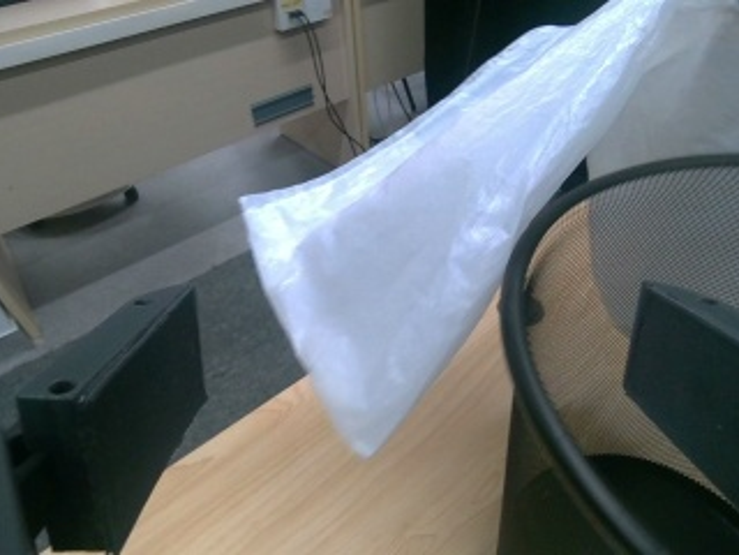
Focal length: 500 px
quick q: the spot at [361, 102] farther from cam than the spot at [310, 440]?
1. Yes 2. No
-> 1
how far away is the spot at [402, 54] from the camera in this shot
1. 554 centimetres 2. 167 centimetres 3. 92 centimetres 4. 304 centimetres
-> 2
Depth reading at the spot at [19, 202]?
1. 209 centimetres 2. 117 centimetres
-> 2
